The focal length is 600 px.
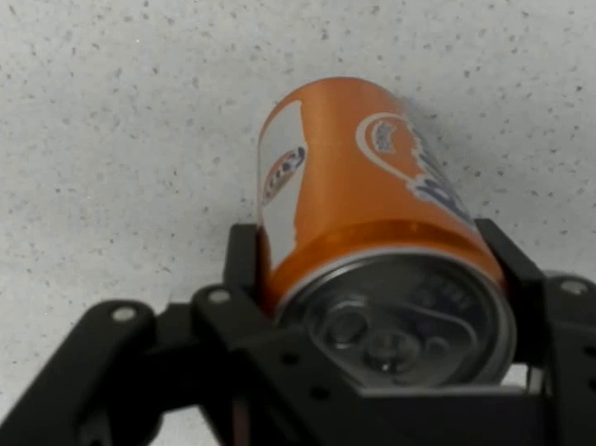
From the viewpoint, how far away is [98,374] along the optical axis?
0.098 metres

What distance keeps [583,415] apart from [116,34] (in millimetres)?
194

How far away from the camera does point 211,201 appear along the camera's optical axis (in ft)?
0.842

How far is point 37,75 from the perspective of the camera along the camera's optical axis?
0.222 metres

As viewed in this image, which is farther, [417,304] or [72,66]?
[72,66]

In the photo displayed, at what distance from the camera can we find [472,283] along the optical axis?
5.23 inches

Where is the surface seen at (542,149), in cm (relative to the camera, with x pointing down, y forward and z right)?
(-3.1, 25.6, 10.0)

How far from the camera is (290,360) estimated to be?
9.5 centimetres

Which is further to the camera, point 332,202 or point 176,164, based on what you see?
point 176,164

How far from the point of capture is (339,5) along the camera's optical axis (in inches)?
8.60

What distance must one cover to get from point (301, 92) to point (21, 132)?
117 mm

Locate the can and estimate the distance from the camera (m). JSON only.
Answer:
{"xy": [348, 164], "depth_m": 0.154}

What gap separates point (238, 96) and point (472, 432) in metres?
0.171

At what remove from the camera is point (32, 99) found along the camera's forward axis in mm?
227

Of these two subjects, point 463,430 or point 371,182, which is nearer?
point 463,430

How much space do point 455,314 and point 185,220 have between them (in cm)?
15.1

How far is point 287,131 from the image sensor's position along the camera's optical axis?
185mm

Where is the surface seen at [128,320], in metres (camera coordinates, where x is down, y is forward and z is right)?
(0.019, 0.113, -0.032)
